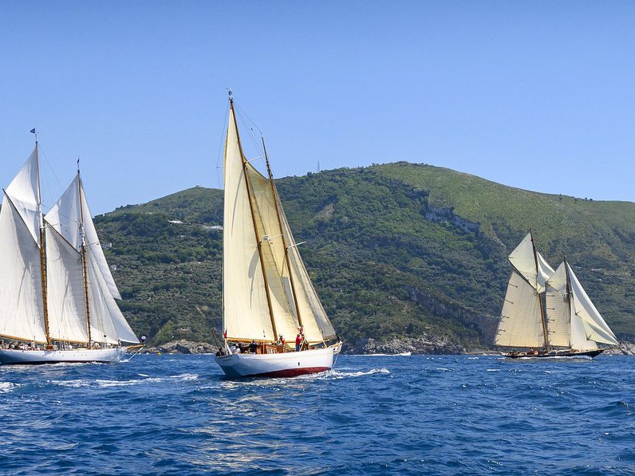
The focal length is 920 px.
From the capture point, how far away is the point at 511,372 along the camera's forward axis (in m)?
76.5

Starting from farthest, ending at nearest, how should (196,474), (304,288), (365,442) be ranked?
(304,288) > (365,442) > (196,474)

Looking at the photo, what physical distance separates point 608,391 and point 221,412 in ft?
70.6

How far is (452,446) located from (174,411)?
1637cm

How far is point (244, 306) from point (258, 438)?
2843 centimetres

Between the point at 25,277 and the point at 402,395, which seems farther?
the point at 25,277

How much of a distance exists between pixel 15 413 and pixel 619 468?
87.1 ft

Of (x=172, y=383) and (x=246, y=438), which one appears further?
(x=172, y=383)

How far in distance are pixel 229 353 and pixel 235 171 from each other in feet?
39.7

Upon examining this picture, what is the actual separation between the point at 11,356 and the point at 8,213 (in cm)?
1227

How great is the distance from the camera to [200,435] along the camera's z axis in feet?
97.0

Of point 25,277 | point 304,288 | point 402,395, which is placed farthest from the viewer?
point 25,277

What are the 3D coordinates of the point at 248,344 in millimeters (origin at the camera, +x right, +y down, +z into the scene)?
(-4219, 6702, 58911)

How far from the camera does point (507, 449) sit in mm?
24596

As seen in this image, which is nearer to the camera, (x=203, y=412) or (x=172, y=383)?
(x=203, y=412)

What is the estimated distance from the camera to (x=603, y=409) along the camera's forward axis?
118 ft

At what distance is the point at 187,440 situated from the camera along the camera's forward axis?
1117 inches

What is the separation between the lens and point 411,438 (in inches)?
1082

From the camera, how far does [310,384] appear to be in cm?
5248

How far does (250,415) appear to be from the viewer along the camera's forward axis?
36009 millimetres

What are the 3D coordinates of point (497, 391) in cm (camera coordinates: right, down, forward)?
(1003, 853, 5032)

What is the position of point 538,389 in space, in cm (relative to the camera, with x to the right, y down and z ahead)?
(1238, 851, 5044)

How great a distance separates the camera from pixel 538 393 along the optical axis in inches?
1849
